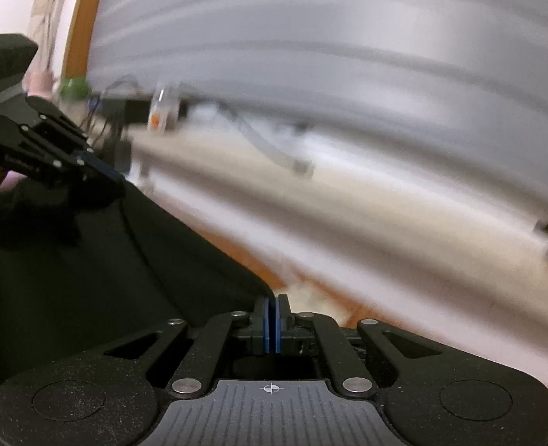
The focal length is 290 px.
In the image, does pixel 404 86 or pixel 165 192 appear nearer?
pixel 404 86

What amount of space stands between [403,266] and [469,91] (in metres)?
0.21

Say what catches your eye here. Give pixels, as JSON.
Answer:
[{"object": "window sill", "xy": [305, 205]}, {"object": "black garment", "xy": [72, 283]}]

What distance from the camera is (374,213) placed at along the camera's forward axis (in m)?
0.23

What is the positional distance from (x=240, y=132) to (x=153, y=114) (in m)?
0.17

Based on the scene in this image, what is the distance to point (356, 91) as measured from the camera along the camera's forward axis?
31.5cm

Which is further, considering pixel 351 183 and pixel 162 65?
pixel 162 65

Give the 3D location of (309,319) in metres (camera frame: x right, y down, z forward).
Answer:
(0.012, 0.033, 0.096)

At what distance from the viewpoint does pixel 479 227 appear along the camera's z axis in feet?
0.86

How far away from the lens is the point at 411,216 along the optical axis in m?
0.24

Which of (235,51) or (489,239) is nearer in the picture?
(489,239)

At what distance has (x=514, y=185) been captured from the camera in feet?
0.78

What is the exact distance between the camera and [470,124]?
0.25m

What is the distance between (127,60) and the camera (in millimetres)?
556

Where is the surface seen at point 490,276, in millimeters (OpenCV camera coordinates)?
(171, 41, 180)

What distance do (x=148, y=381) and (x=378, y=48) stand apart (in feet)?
1.21

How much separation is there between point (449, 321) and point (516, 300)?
0.278ft

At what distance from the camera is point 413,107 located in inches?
11.16
